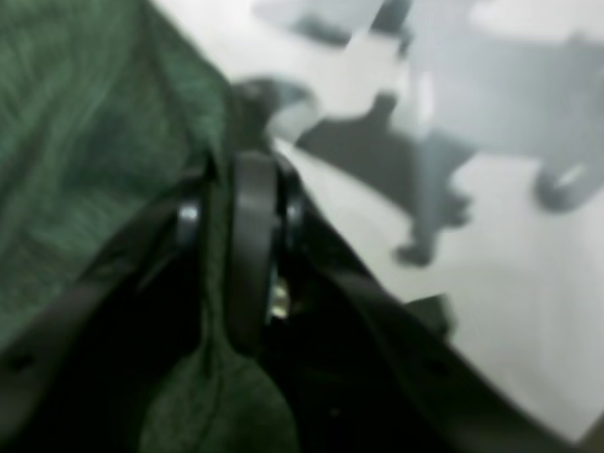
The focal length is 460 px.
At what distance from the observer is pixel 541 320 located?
0.679 ft

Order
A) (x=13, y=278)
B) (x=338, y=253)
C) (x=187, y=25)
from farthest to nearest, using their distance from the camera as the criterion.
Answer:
(x=187, y=25) > (x=13, y=278) > (x=338, y=253)

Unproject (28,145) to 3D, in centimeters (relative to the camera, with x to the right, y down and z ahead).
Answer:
(-9.4, -2.8, 14.5)

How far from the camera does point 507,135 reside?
8.82 inches

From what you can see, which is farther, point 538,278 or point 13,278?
point 538,278

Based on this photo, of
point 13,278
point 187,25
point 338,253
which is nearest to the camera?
point 338,253

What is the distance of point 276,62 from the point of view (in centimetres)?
20.1

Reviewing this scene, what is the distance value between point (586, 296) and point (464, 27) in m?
0.135

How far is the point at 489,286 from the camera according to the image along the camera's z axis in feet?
0.669

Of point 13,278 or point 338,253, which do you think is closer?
point 338,253

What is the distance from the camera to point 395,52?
0.718 feet

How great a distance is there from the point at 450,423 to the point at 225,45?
181 millimetres

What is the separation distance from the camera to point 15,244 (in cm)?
14.1

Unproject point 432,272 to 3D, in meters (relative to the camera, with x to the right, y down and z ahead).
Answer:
(0.052, 0.019, 0.197)

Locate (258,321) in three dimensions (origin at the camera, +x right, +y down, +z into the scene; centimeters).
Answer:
(-1.0, 2.1, 9.9)

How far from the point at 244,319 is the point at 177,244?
2.2 cm

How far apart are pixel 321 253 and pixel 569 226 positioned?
0.173 meters

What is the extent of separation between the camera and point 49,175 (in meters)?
0.146

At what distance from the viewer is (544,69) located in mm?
238

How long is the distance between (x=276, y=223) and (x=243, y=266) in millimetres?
12

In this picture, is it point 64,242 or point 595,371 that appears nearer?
point 64,242

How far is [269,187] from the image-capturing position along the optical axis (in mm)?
98

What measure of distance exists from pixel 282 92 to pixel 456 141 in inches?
3.22
